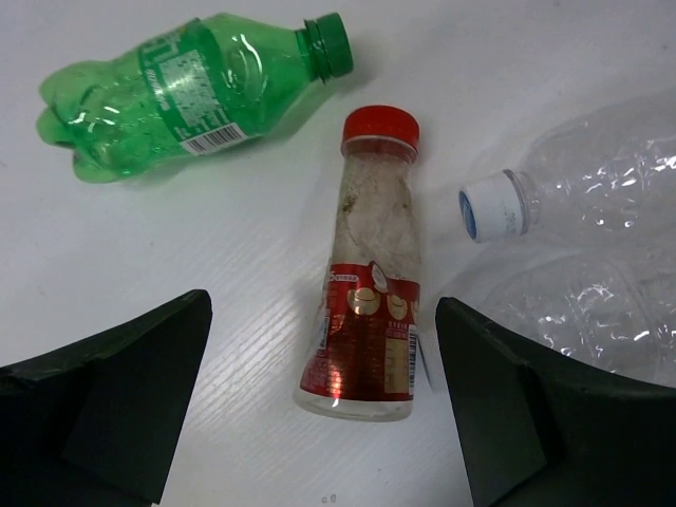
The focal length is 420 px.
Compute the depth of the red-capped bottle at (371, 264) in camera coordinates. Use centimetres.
18.0

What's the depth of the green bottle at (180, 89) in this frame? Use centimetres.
19.7

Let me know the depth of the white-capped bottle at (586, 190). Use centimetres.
18.4

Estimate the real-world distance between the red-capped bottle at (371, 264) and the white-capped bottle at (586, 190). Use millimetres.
102

